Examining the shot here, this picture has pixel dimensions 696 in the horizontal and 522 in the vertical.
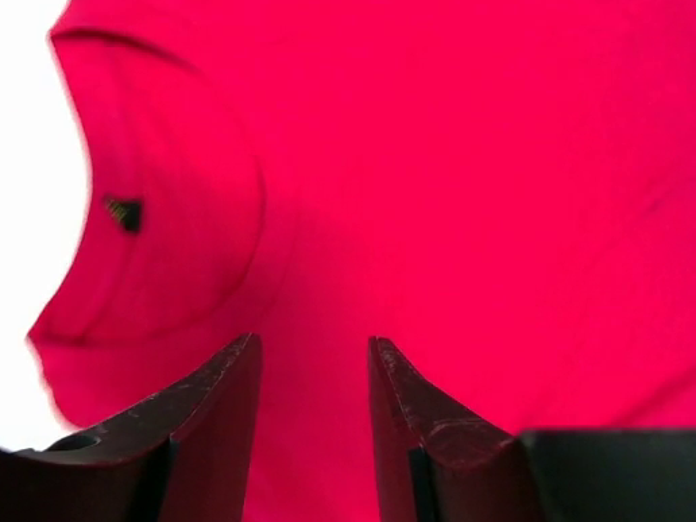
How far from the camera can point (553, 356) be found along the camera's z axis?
0.297 metres

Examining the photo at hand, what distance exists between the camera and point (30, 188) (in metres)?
0.240

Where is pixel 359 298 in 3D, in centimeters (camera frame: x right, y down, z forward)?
(0.6, 2.0, 27.3)

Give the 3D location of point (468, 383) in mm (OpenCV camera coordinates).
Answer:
(67, 68, 293)

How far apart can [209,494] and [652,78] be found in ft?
0.934

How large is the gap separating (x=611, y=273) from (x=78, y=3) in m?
0.290

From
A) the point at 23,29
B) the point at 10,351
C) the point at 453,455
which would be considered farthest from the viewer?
the point at 10,351

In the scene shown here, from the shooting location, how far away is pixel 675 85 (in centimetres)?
27.4

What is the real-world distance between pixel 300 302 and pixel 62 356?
0.122 metres

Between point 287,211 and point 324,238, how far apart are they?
22 mm

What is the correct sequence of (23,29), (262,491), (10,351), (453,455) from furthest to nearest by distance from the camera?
1. (262,491)
2. (10,351)
3. (23,29)
4. (453,455)

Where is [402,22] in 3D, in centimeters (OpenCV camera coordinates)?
(2.5, -10.9, 24.9)

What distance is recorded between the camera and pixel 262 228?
25.8 centimetres

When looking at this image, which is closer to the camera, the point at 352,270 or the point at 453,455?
the point at 453,455

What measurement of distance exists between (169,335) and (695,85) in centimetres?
29.3

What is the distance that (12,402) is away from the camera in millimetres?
260

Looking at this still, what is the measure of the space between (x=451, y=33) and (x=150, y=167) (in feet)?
0.503

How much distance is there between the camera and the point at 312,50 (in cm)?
24.5

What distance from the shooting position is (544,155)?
272mm

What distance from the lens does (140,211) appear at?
249 mm

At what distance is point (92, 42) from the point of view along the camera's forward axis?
0.757 ft

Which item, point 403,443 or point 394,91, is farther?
point 394,91

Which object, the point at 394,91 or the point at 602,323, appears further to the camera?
the point at 602,323
